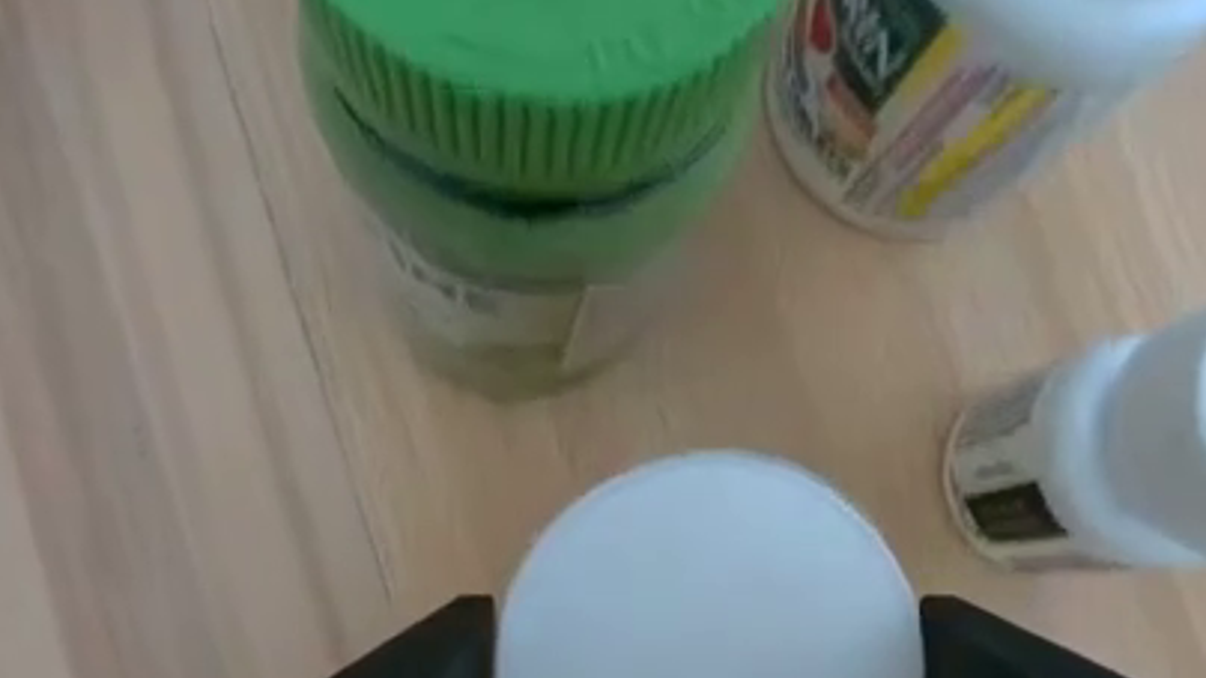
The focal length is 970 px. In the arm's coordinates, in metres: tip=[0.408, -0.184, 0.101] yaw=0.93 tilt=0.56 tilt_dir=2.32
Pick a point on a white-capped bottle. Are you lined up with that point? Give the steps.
White-capped bottle: at (708, 670)
Going straight down, the gripper lands at: (720, 630)
Gap right in the image ≈ -0.003 m
Gap up in the image ≈ -0.004 m
Image right, in the arm's axes = (cos(yaw), sin(yaw)) = (cos(0.93), sin(0.93)) = (0.598, 0.802)
Image up, in the arm's axes = (-sin(yaw), cos(yaw)) = (-0.802, 0.598)
Move = gap right * image right + gap up * image up = -0.003 * (0.598, 0.802) + (-0.004) * (-0.802, 0.598) = (0.001, -0.005) m
Goal = tip + move = (0.408, -0.184) + (0.001, -0.005) = (0.409, -0.189) m
Distance to move = sqrt(0.001^2 + (-0.005)^2) = 0.005 m
Lined up (within 0.02 m)? 0.005 < 0.02, so yes
